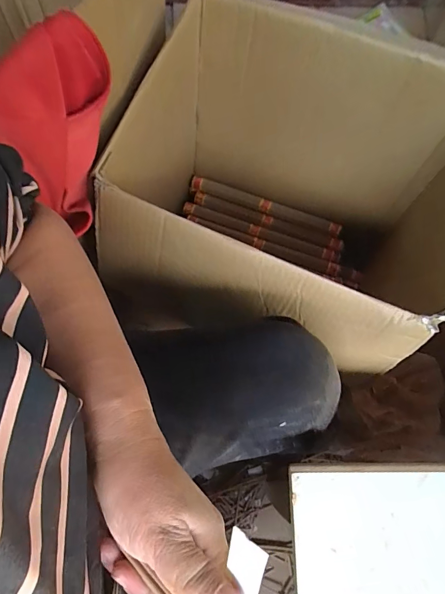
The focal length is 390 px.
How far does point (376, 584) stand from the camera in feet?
0.979

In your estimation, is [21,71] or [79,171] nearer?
[21,71]

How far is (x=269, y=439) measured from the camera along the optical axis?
1.210ft

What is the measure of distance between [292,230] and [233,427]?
0.553m

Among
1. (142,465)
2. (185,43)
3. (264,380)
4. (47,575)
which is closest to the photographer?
(47,575)

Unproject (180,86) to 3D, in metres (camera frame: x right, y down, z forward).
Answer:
(-0.068, -0.283, 0.632)

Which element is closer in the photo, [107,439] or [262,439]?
[107,439]

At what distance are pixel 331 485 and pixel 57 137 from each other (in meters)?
0.425

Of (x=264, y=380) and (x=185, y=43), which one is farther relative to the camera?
(x=185, y=43)

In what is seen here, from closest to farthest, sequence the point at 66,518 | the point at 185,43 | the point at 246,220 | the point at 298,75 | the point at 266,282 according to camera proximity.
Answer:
the point at 66,518, the point at 266,282, the point at 185,43, the point at 298,75, the point at 246,220

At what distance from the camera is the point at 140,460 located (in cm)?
18.4

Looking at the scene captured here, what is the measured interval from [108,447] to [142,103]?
465 millimetres

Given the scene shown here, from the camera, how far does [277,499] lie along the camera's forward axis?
0.699 metres

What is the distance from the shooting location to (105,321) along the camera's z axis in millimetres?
247

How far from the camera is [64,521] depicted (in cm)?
15.5

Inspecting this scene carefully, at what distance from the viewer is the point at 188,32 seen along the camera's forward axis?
1.865 feet

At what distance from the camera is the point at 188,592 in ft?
0.502

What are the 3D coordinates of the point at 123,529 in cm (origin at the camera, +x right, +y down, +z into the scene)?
(-5.0, 11.7, 16.7)

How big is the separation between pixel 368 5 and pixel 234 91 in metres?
0.800

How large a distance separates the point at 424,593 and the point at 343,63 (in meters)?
0.655

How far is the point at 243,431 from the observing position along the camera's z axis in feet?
1.162

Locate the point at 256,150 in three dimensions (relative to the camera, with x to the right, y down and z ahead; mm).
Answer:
(52, -241, 779)

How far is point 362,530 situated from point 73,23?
0.519 metres
